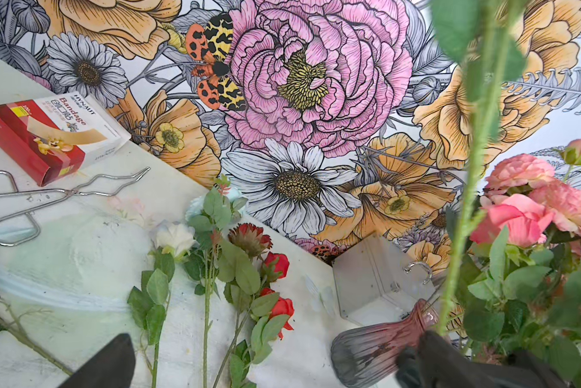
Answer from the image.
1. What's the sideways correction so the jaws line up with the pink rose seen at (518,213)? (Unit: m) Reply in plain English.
Relative to the jaws, the side-to-side position of the pink rose seen at (518,213) is 0.276m to the right.
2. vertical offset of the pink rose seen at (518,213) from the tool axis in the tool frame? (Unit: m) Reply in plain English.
The up/down offset of the pink rose seen at (518,213) from the tool axis, in the gripper frame, is 0.088m down.
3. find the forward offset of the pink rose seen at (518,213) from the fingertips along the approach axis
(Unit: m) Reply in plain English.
Along where the gripper points, the separation between its tips and the pink rose seen at (518,213) is 0.221m.
